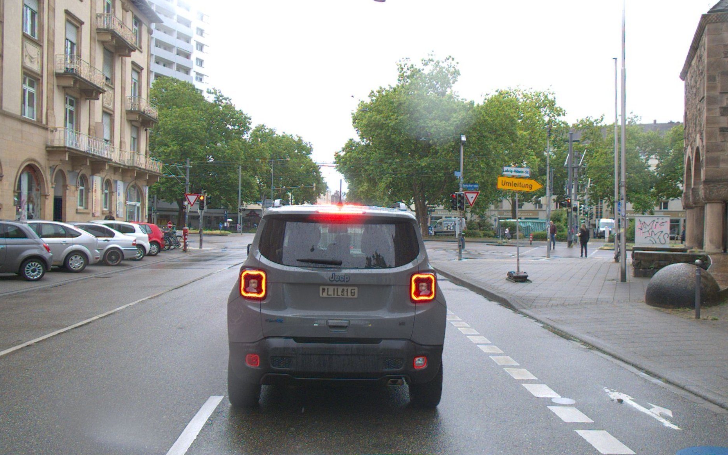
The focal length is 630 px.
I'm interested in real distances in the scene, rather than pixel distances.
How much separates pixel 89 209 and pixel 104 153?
311 centimetres

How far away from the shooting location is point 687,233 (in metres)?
22.3

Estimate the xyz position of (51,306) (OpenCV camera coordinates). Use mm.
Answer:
(-6041, 1455, 12348)

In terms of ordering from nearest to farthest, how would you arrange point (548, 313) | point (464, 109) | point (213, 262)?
point (548, 313), point (213, 262), point (464, 109)

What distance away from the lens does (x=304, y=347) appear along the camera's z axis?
4644 millimetres

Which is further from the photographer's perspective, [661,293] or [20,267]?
[20,267]

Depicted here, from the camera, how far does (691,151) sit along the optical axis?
1971cm

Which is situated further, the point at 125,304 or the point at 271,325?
the point at 125,304

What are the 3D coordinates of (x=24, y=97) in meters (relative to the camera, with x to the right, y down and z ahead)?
(-15.35, -5.59, 28.77)

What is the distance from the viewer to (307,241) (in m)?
4.81

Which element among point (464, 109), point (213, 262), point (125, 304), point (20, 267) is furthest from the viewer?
point (464, 109)

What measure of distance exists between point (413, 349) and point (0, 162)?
2663 centimetres

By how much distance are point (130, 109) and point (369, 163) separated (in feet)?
111

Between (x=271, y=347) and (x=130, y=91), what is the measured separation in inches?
1628

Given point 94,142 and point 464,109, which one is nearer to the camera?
point 94,142

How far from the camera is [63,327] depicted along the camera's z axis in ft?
31.9

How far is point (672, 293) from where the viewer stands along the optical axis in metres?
11.5

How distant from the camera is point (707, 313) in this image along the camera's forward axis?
34.7 feet

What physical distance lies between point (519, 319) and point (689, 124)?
14081 millimetres

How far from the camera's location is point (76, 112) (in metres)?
34.1

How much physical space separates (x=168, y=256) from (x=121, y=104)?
15024mm

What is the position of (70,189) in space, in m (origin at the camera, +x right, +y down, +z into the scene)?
(-15.21, -1.85, 32.97)

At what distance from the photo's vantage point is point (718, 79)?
16540mm
